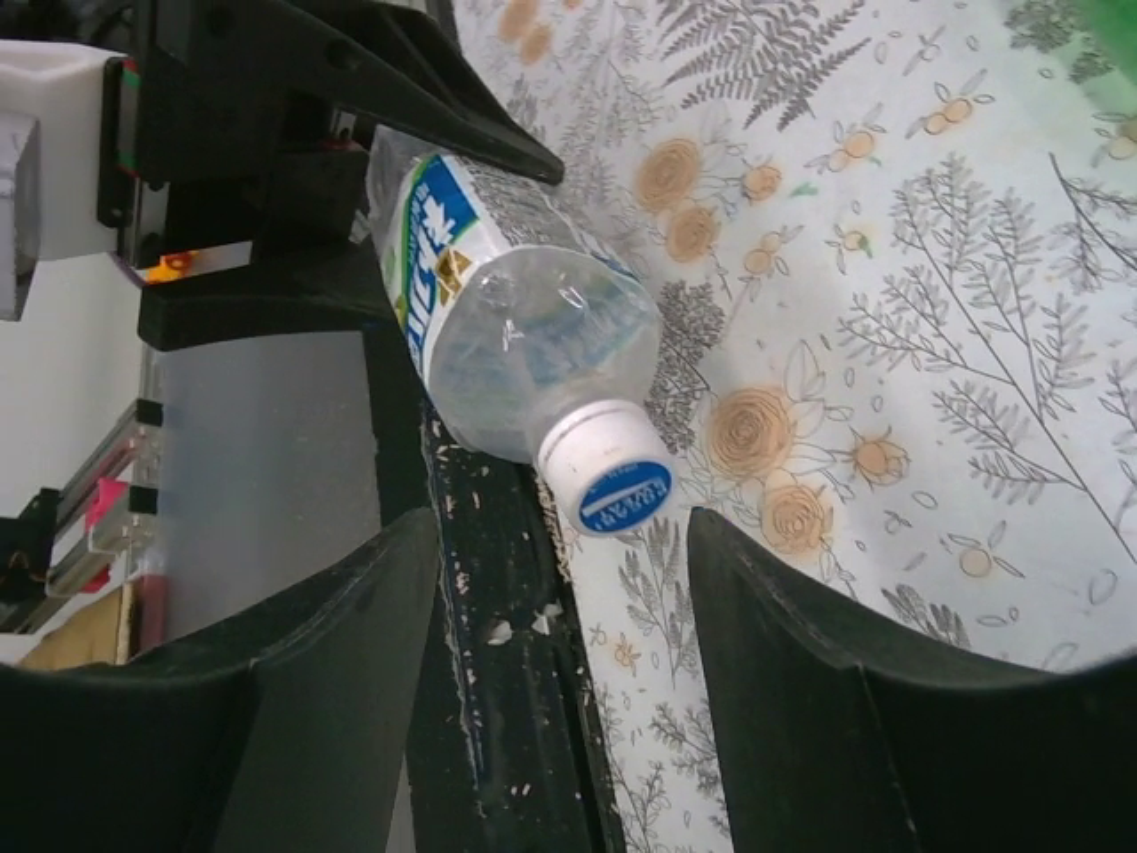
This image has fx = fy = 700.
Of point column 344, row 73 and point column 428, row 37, point column 344, row 73 is higher.
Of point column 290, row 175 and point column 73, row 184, point column 73, row 184 is higher.
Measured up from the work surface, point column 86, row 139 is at 8.9 inches.
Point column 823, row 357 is 0.0 inches above the work surface.
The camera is 10.3 inches above the work surface.
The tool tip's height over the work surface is 5.9 inches.
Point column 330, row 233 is 5.4 inches above the work surface.
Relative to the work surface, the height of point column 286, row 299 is 6.3 inches.
